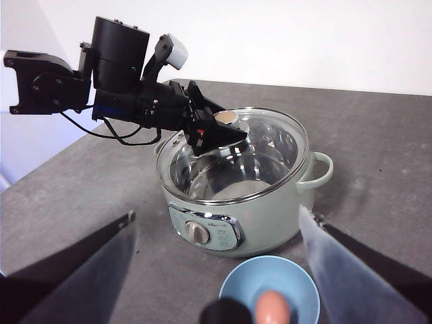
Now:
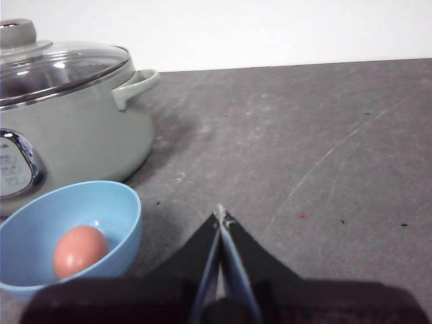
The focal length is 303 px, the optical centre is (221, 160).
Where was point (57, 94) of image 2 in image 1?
[259, 195]
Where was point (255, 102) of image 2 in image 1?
[413, 154]
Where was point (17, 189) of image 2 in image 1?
[226, 248]
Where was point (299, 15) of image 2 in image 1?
out of view
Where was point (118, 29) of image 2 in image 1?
[275, 48]
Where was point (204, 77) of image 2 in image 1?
[356, 103]
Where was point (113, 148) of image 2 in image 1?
[289, 222]
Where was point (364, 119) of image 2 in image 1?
out of view
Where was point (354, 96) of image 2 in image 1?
out of view
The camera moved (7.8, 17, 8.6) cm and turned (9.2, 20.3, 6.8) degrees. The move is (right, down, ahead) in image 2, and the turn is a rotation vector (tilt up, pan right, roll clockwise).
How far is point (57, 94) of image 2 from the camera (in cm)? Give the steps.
Same point in image 1: (259, 195)
Lens distortion: small
Corrected for the turn = (259, 195) rotated by (-9.2, -20.3, -6.8) degrees = (157, 249)
Parallax in y = 249 - 94 = 155 px
Pixels from centre = 249 - 160 = 89 px
Depth = (focal length × move down - pixels from centre × move ahead) / parallax = (303 × 17 - 89 × 8.6) / 155 = (5151 - 765.4) / 155 = 4385.6 / 155 = 28.3 cm
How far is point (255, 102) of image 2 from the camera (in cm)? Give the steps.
Same point in image 1: (413, 154)
Lens distortion: small
Corrected for the turn = (413, 154) rotated by (-9.2, -20.3, -6.8) degrees = (287, 187)
Parallax in y = 187 - 102 = 85 px
Pixels from centre = 187 - 160 = 27 px
Depth = (focal length × move down - pixels from centre × move ahead) / parallax = (303 × 17 - 27 × 8.6) / 85 = (5151 - 232.2) / 85 = 4918.8 / 85 = 57.9 cm
